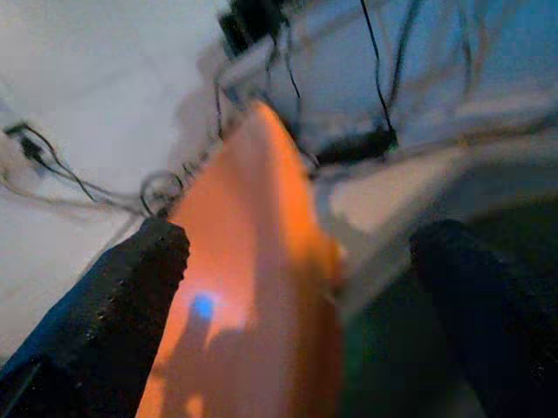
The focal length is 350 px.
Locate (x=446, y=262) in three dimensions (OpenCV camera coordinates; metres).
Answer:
(0.040, 0.014, 0.083)

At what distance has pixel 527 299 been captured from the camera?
0.205 ft

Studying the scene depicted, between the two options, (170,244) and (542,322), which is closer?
(542,322)

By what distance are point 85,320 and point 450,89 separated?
1.558ft

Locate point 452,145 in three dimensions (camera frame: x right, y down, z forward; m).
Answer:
(0.220, -0.075, 0.443)

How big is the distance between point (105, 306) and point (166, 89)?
845 mm

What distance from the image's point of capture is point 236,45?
791mm

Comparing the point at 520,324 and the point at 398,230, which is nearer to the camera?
the point at 520,324

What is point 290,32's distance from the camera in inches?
21.37

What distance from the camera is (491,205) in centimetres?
32.5

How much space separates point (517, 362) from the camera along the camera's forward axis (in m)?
0.062

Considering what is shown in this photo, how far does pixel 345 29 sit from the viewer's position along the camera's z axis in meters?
0.483

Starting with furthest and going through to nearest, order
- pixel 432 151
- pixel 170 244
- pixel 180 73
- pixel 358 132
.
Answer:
pixel 180 73
pixel 358 132
pixel 432 151
pixel 170 244

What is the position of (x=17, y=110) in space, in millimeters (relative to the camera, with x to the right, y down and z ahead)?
(-526, -189, 686)

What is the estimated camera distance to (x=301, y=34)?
0.539 meters

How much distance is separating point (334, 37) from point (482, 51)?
210 millimetres

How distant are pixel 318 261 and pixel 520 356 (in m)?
0.066

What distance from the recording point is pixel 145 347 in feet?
0.242

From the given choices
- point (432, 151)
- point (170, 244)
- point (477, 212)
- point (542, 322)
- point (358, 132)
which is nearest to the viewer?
point (542, 322)

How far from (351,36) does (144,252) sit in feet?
1.608

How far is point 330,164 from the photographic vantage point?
58.4 cm

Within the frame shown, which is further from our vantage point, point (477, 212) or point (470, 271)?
point (477, 212)

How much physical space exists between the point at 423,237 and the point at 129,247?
0.255 feet
